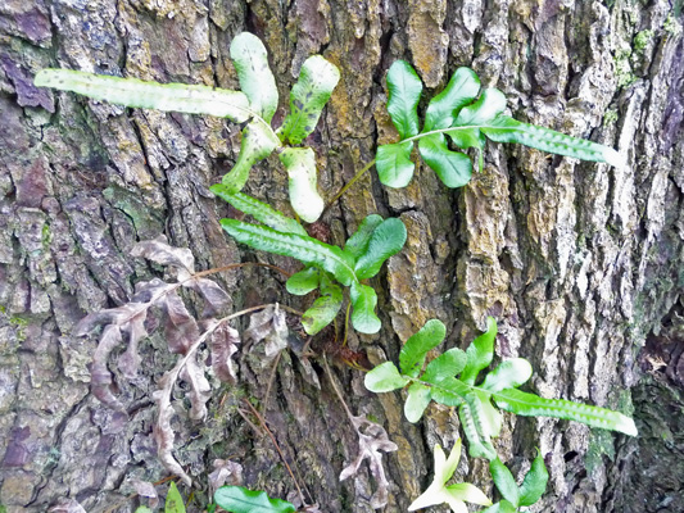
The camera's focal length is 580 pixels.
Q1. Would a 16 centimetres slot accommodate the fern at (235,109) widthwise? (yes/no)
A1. Yes

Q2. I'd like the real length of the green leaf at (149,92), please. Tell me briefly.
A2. Maybe 11.8 centimetres.

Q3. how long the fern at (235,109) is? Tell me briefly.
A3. I'd put the fern at (235,109) at 16.9 centimetres.

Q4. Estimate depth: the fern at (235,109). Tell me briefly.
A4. Somewhere near 34.4 centimetres.

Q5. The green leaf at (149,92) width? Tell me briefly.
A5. My estimate is 1.4 centimetres.

